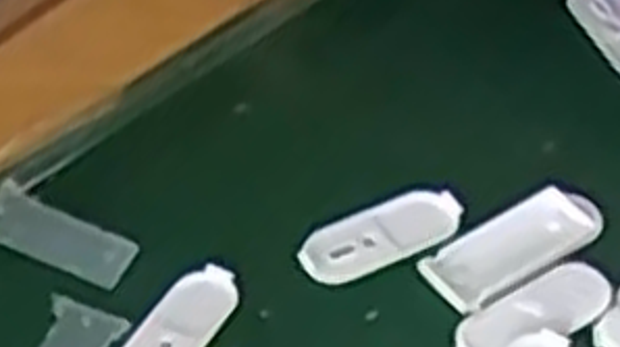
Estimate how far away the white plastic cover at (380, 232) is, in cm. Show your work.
Edge pixels: (302, 269), (461, 204)
Actual size ≈ 4.9 cm
Size in pixels = √((461 - 302)² + (269 - 204)²) = 172 px
Focal length ≈ 1410 px
Distance = focal length · actual size / size in pixels = 1410 · 4.9 / 172 = 40.2 cm
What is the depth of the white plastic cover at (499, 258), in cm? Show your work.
Edge pixels: (435, 290), (590, 201)
Actual size ≈ 5.1 cm
Size in pixels = √((590 - 435)² + (290 - 201)²) = 179 px
Distance = focal length · actual size / size in pixels = 1410 · 5.1 / 179 = 40.2 cm
